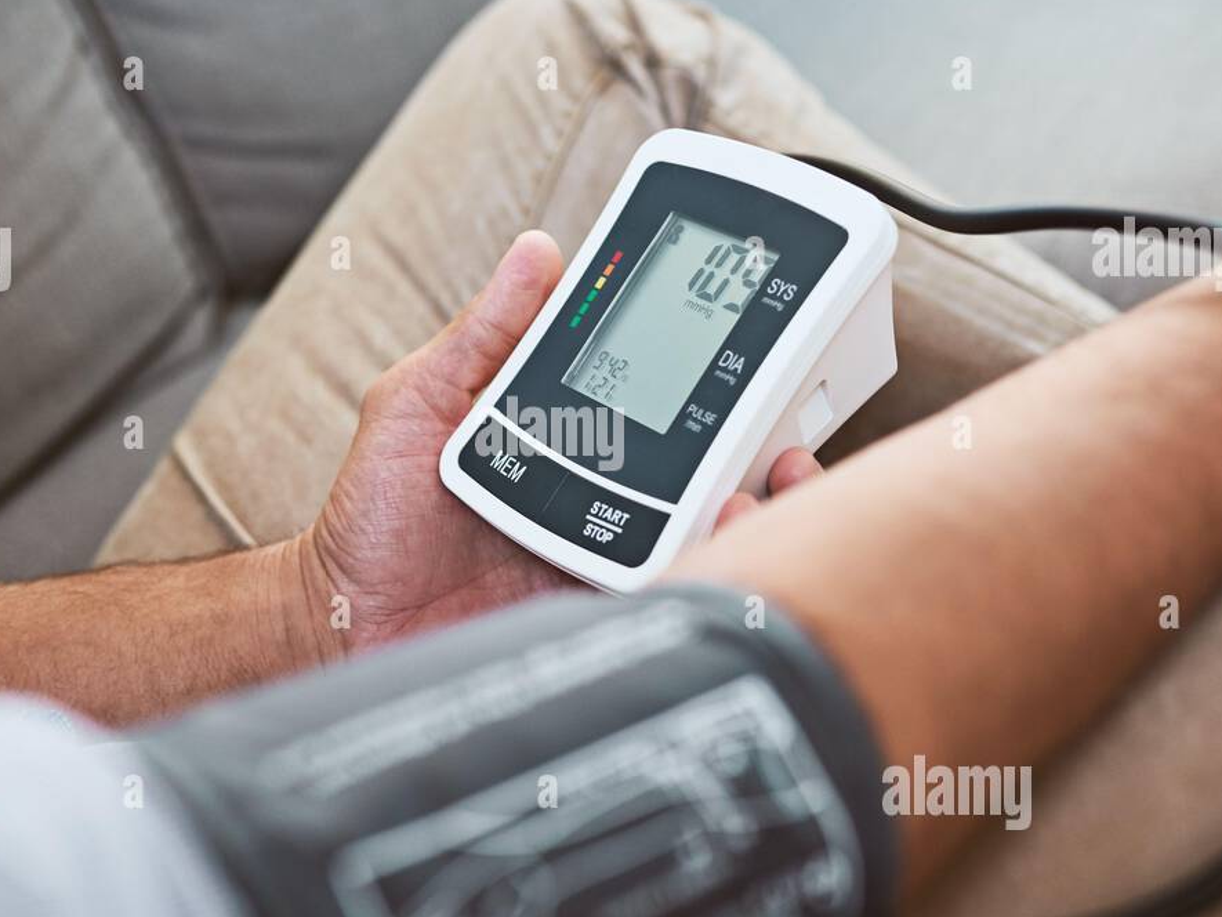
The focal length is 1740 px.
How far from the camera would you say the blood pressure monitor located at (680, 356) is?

About 47.5 centimetres.

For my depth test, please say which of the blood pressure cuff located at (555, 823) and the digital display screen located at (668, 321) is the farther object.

The digital display screen.

